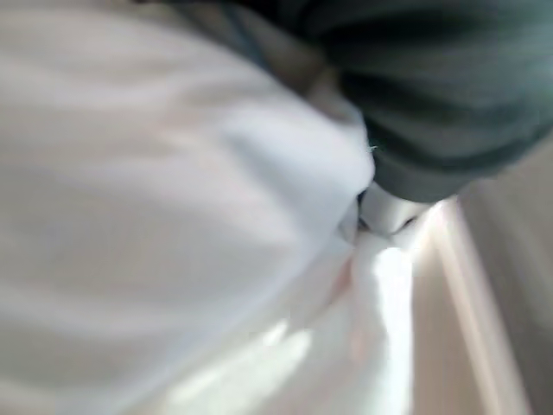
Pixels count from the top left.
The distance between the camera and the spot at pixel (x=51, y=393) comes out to 2.7 inches.
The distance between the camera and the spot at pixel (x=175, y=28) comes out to 3.1 inches.
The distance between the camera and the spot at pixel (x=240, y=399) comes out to 3.8 inches.
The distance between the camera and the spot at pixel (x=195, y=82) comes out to 3.1 inches.
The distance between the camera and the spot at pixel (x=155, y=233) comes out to 3.1 inches.
